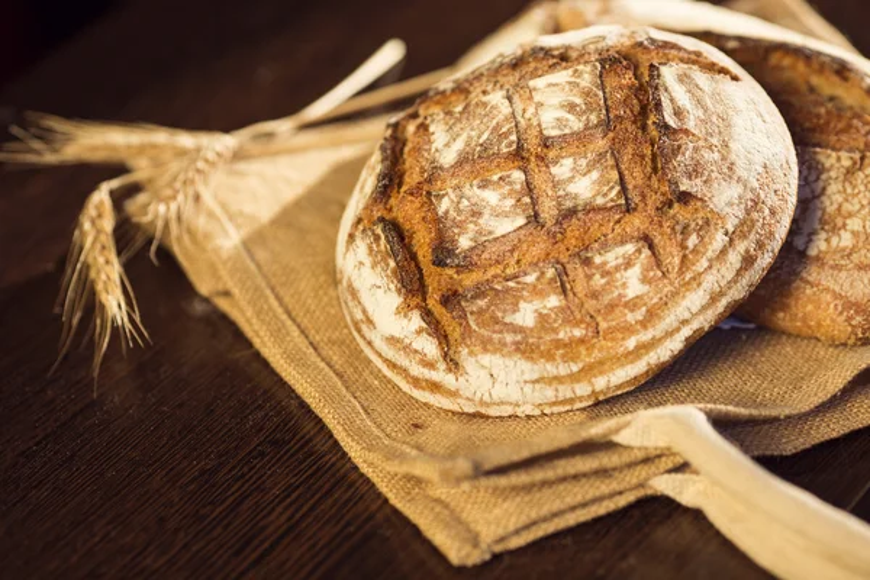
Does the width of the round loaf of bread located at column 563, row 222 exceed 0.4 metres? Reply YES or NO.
NO
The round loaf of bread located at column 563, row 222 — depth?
Its depth is about 0.573 metres.
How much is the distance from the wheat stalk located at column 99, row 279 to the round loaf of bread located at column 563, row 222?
0.260 metres or so.
